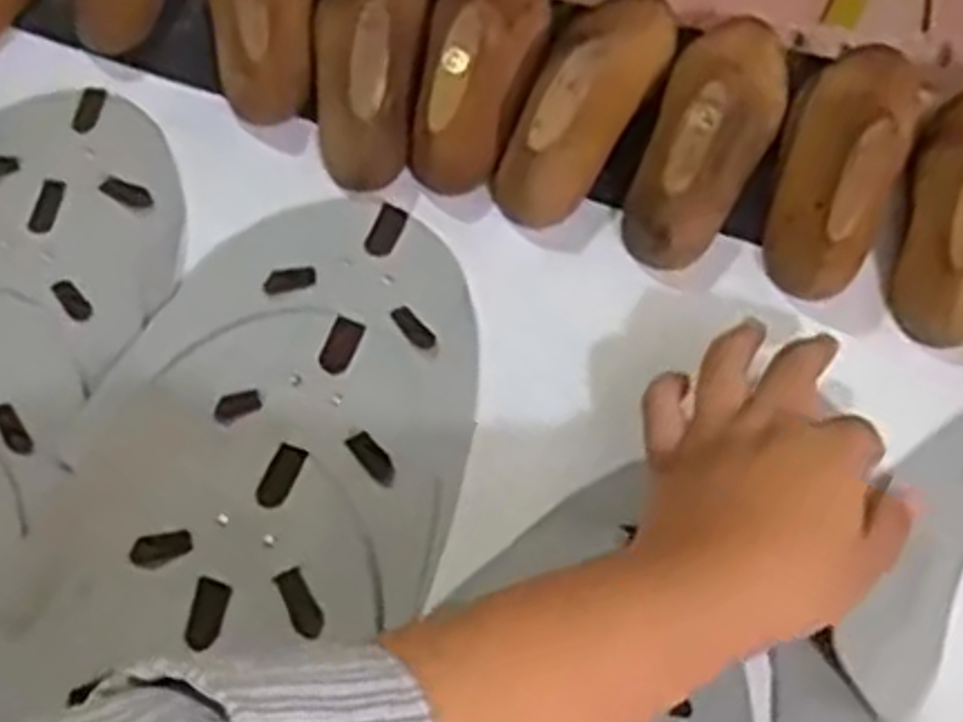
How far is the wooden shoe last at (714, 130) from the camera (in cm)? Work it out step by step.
Opposite edges: (753, 20), (663, 270)
Physical size ≈ 11.5 cm
Size in pixels = √((753 - 663)² + (270 - 20)²) = 266 px
Focal length ≈ 1260 px
Distance from the camera = focal length · physical size / size in pixels = 1260 · 11.5 / 266 = 54.5 cm
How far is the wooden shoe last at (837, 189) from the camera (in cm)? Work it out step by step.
Opposite edges: (885, 46), (789, 295)
Physical size ≈ 11.3 cm
Size in pixels = √((885 - 789)² + (295 - 46)²) = 267 px
Distance from the camera = focal length · physical size / size in pixels = 1260 · 11.3 / 267 = 53.3 cm
